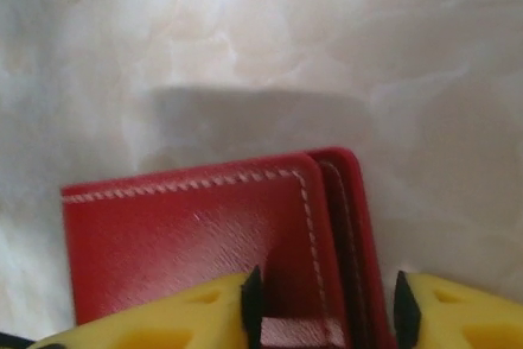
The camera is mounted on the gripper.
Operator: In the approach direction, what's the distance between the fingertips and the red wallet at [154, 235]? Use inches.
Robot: 0.8 in.
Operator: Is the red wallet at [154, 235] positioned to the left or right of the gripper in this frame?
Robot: Left.
